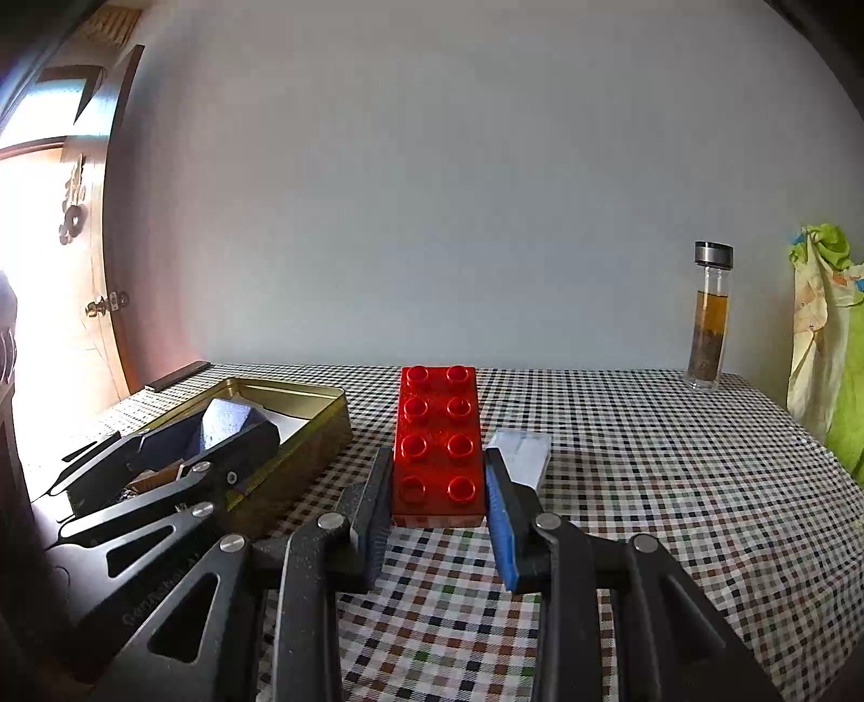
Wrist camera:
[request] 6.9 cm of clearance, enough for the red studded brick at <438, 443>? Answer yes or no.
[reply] Yes
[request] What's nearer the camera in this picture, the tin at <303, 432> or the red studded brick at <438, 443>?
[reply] The red studded brick
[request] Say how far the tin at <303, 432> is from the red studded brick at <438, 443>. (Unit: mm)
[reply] 179 mm
